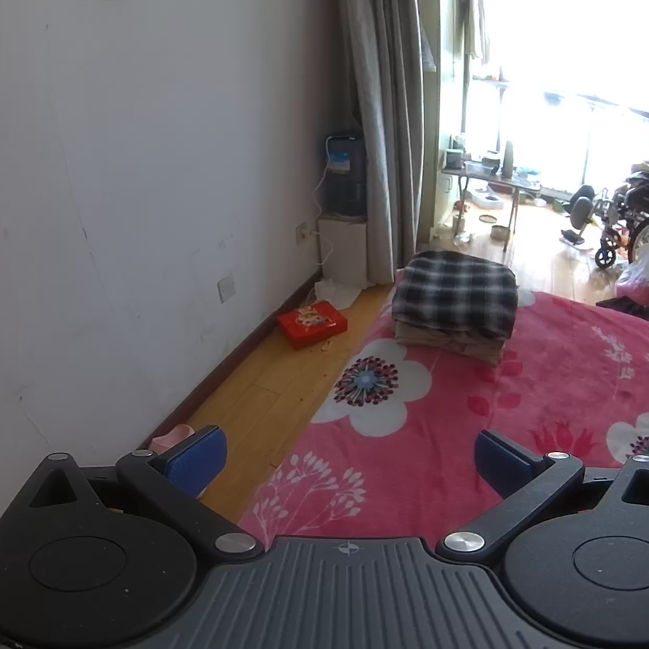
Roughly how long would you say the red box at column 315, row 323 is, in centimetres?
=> Approx. 25.1 centimetres
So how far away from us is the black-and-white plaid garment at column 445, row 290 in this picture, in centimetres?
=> Approx. 75.3 centimetres
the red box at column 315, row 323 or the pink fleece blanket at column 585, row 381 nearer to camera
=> The pink fleece blanket
